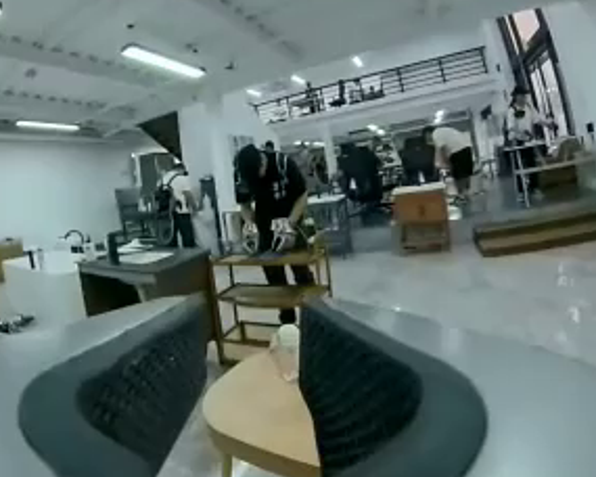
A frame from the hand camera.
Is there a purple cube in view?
No
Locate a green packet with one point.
Green packet not visible
Estimate how far from the lens the surface at (49,88) is. I need it in centimeters. Leave out the unit.
323
